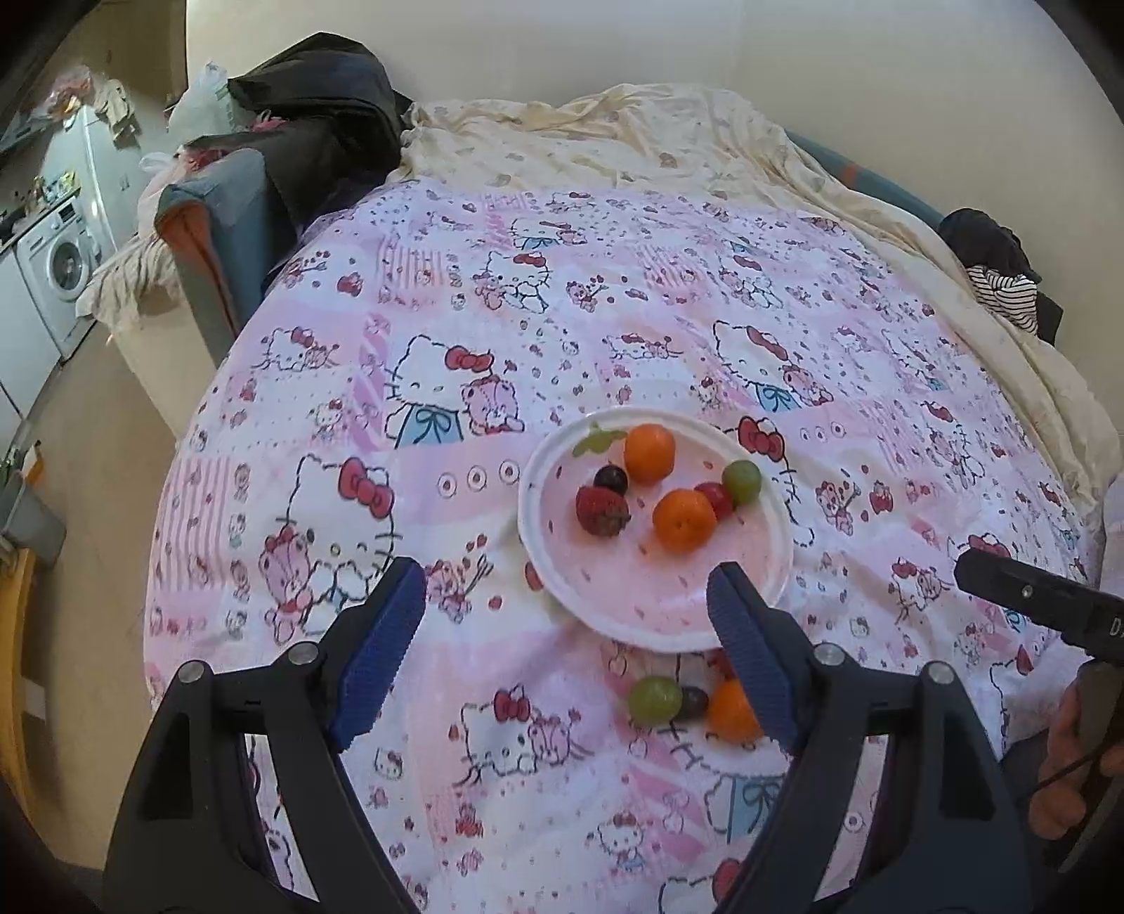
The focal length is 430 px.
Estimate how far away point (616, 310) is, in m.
0.46
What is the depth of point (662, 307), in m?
0.47
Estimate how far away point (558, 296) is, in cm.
46.3
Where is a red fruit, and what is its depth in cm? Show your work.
Pixel: (603, 512)
Endpoints: (575, 508), (630, 516)
Apparent span = sqrt((630 - 575)^2 + (516 - 508)^2) = 56 px
Physical span: about 3.7 cm
Distance from the camera = focal length * physical span / apparent span = 430 * 3.7 / 56 = 28.4 cm
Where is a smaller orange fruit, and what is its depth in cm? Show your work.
Pixel: (685, 519)
Endpoints: (655, 534), (711, 506)
Apparent span = sqrt((711 - 655)^2 + (534 - 506)^2) = 63 px
Physical span: about 4.2 cm
Distance from the camera = focal length * physical span / apparent span = 430 * 4.2 / 63 = 28.7 cm
